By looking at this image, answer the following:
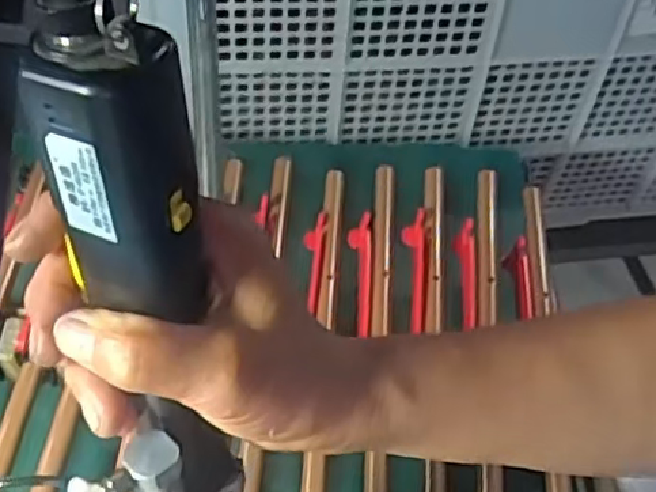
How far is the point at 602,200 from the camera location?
1186mm

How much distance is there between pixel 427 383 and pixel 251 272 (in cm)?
8.1

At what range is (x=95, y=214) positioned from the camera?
22.9 cm

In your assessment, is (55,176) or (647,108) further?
(647,108)

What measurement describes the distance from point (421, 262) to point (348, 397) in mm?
394

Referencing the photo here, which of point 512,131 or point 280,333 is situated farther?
point 512,131

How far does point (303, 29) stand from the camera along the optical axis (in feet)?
2.872

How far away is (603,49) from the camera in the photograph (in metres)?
0.948

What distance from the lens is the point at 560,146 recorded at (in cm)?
106.7

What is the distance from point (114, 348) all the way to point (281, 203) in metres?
0.439

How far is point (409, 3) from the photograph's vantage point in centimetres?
86.6

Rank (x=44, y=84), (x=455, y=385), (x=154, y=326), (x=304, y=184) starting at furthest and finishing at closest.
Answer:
(x=304, y=184) → (x=455, y=385) → (x=154, y=326) → (x=44, y=84)

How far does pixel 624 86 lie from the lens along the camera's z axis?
3.285 ft

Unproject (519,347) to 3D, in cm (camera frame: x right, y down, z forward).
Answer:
(7.5, 4.1, 33.3)

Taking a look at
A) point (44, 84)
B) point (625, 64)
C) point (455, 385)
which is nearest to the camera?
point (44, 84)

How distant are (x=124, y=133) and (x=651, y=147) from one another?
3.339 ft

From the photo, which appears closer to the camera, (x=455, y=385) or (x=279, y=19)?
(x=455, y=385)

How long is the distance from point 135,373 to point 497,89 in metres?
0.793

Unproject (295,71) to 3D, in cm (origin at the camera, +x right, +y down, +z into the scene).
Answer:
(-3.7, -18.8, 90.8)

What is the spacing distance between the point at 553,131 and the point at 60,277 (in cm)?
86.3

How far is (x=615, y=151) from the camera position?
3.608 ft

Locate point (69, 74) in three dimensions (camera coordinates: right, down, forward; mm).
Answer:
(-63, -42, 203)

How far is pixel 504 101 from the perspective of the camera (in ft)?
3.229
